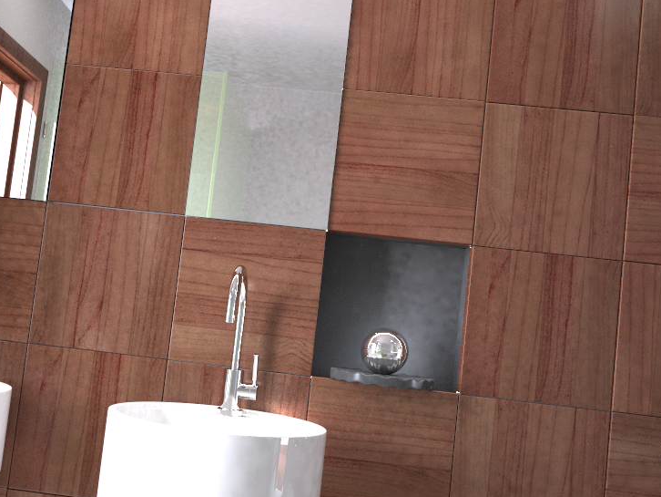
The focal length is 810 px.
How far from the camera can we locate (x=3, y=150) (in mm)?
1788

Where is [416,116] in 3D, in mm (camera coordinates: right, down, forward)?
(188, -291, 1797)

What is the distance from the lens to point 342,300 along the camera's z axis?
187 cm

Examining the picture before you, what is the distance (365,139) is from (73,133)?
658 mm

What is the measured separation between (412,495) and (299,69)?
3.13ft

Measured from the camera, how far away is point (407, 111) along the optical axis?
1798 mm

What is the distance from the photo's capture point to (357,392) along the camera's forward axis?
68.3 inches

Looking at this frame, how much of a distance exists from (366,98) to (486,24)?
313 millimetres

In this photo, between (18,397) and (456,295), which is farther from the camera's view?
(456,295)

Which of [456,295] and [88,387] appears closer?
[88,387]

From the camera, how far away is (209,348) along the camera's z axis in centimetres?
174

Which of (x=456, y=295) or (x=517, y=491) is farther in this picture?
(x=456, y=295)

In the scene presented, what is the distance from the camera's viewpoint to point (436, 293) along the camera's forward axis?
6.14ft

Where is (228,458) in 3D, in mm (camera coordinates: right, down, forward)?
(-169, 346, 1321)

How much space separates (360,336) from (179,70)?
2.39ft

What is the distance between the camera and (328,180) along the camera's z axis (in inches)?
69.9

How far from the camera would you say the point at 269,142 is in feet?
5.86

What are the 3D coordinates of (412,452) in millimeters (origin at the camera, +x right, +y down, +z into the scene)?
(174, 432, 1721)

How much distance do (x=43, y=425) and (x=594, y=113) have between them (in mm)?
1381

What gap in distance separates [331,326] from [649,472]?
2.40 feet

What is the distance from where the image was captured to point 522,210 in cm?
177
